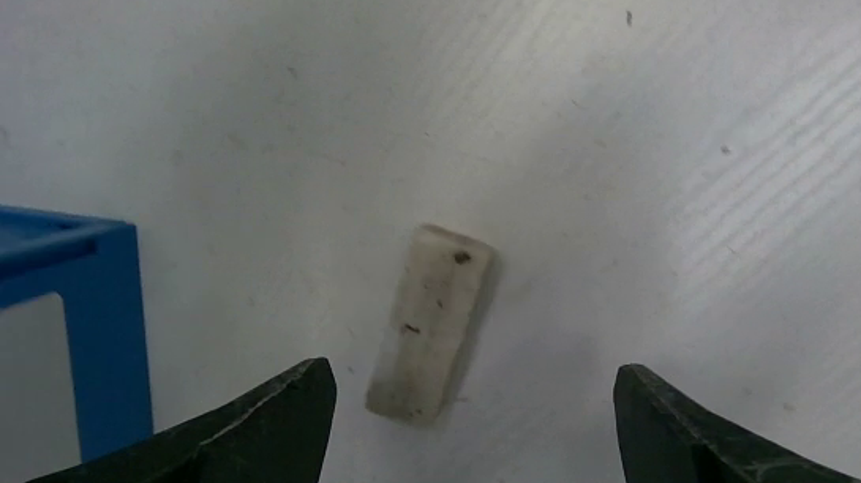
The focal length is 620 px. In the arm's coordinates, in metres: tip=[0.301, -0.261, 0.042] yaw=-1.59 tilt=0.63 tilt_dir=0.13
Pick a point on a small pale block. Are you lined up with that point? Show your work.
Small pale block: pixel (432, 325)
Going straight down, the gripper lands at: (485, 344)
Gap right in the image ≈ -0.012 m
Gap up in the image ≈ 0.009 m
Image right, in the arm's axes = (cos(yaw), sin(yaw)) = (cos(-1.59), sin(-1.59)) = (-0.019, -1.000)
Image up, in the arm's axes = (-sin(yaw), cos(yaw)) = (1.000, -0.019)
Move = gap right × image right + gap up × image up = -0.012 × (-0.019, -1.000) + 0.009 × (1.000, -0.019) = (0.009, 0.012) m
Goal = tip + move = (0.301, -0.261) + (0.009, 0.012) = (0.310, -0.249) m
Distance to move = √(0.009² + 0.012²) = 0.015 m
Lined up (within 0.02 m)? 0.015 < 0.02, so yes
